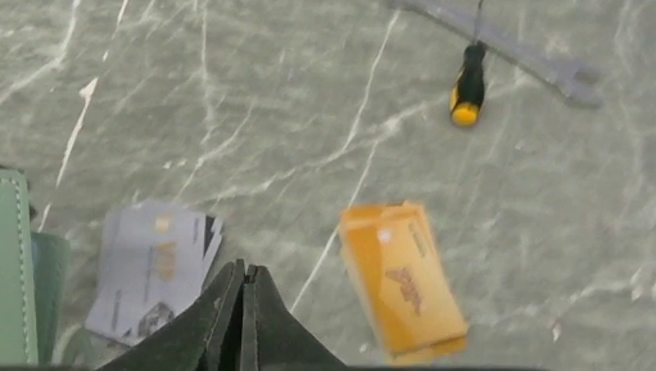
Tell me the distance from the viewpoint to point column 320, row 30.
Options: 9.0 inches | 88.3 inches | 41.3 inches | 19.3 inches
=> 19.3 inches
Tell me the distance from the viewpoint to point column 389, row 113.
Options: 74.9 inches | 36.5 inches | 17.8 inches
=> 17.8 inches
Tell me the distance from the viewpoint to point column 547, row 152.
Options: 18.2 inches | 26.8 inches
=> 18.2 inches
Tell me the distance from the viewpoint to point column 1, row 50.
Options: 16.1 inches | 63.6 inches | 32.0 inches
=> 16.1 inches
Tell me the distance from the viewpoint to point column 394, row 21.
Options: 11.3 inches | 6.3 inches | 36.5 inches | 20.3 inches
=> 20.3 inches
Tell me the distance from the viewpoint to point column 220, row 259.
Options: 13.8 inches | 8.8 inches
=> 13.8 inches
